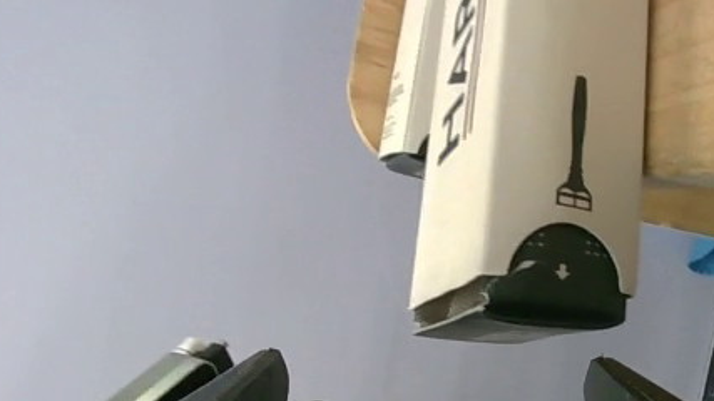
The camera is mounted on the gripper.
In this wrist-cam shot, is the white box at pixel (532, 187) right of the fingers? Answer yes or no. yes
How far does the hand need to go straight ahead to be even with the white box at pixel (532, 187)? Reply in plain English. The gripper's remaining advance to be level with the white box at pixel (532, 187) is 0.6 in.
